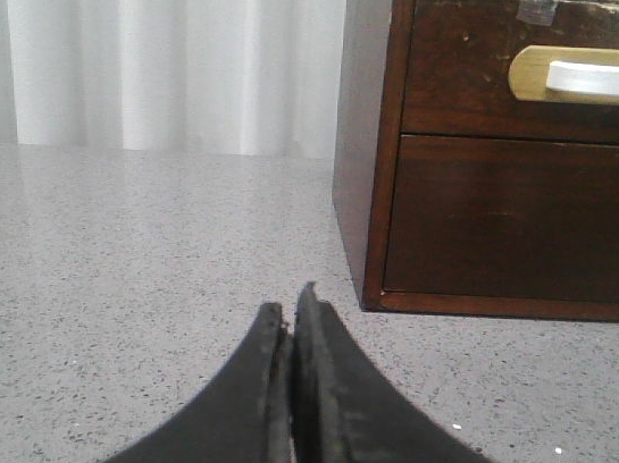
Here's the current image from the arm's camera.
farther from camera: the spot at <167, 444> than the spot at <390, 67>? Answer yes or no. Answer: no
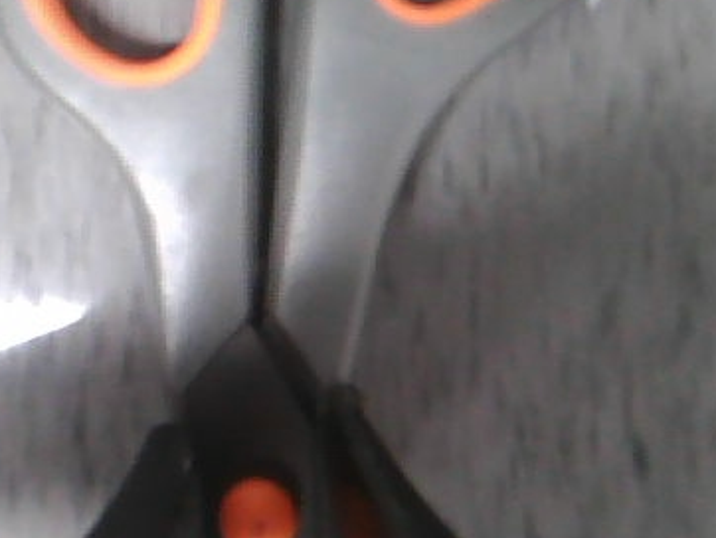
farther from camera: the spot at <529, 378> than the spot at <303, 422>? Answer yes or no. Answer: yes
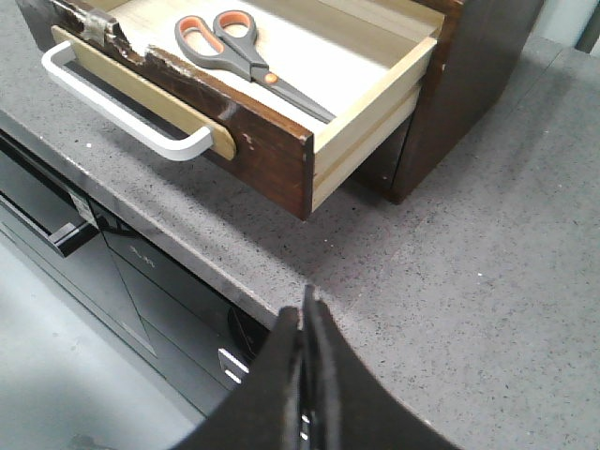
farther from camera: the spot at <458, 134> than the spot at <291, 282>? Answer yes or no. Answer: yes
